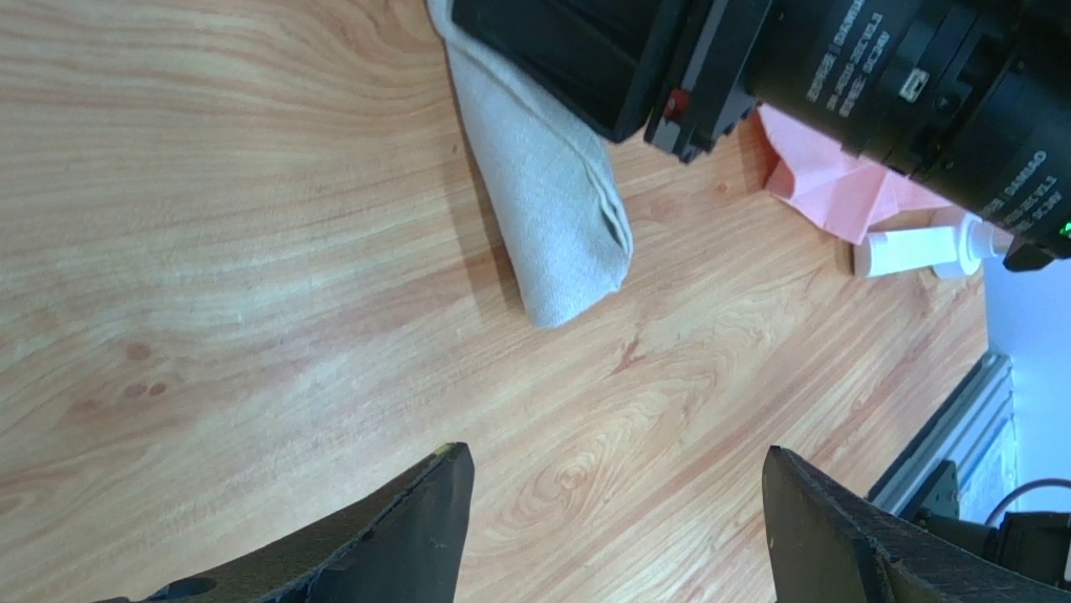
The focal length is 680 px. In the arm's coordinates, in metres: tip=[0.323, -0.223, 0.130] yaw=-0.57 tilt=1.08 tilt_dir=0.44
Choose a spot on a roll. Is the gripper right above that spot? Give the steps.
Roll: at (547, 196)
Where the gripper would land: (373, 419)
Gap right in the image ~ 0.049 m
Gap up in the image ~ 0.080 m
Image right, in the arm's axes = (cos(yaw), sin(yaw)) = (cos(-0.57), sin(-0.57)) = (0.842, -0.540)
Image up, in the arm's axes = (-sin(yaw), cos(yaw)) = (0.540, 0.842)
Move = gap right * image right + gap up * image up = 0.049 * (0.842, -0.540) + 0.080 * (0.540, 0.842) = (0.084, 0.041) m
Goal = tip + move = (0.323, -0.223) + (0.084, 0.041) = (0.407, -0.182) m
Length of the move = sqrt(0.084**2 + 0.041**2) = 0.093 m
Lined up (within 0.02 m)? 0.093 >= 0.02, so no
